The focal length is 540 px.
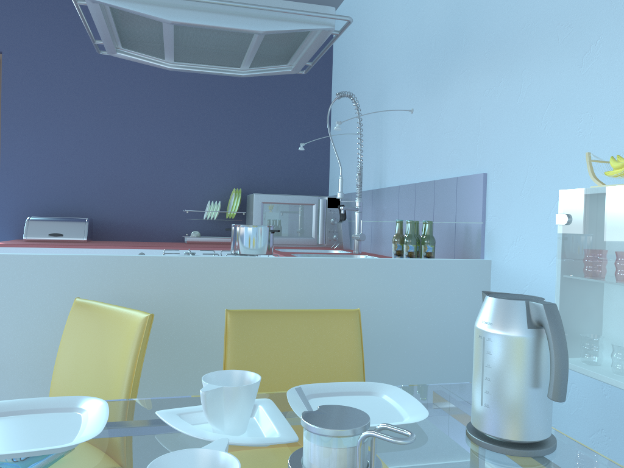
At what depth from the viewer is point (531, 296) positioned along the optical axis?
85cm

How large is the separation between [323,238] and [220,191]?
33.2 inches

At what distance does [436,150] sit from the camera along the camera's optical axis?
2415 mm

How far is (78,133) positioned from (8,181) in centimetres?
54

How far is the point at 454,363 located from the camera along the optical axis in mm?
1946

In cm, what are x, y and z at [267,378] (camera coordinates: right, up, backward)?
(-11, -35, -130)

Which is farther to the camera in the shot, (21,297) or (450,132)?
(450,132)

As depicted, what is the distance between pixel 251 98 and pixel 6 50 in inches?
64.0

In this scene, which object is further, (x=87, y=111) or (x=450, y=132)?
(x=87, y=111)

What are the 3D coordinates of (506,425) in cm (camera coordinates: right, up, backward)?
(28, -28, -79)

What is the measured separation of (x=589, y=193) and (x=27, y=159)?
11.3 ft

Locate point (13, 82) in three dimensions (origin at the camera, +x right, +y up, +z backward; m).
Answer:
(-1.96, 0.99, -3.55)

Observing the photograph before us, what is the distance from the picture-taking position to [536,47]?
68.9 inches

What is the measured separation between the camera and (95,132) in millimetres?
3684

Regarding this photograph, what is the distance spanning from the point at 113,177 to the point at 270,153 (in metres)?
1.11

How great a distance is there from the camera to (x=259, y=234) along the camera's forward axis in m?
1.91

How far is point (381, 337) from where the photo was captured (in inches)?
73.8

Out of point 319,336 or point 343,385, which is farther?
point 319,336

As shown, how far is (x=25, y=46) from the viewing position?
3.56 metres

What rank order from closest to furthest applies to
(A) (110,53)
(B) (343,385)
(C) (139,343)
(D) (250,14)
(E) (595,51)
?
(B) (343,385)
(C) (139,343)
(E) (595,51)
(D) (250,14)
(A) (110,53)

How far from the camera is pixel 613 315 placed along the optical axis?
3.99 ft

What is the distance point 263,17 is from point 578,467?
1.54m

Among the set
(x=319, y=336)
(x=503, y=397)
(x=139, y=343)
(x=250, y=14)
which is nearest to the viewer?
(x=503, y=397)
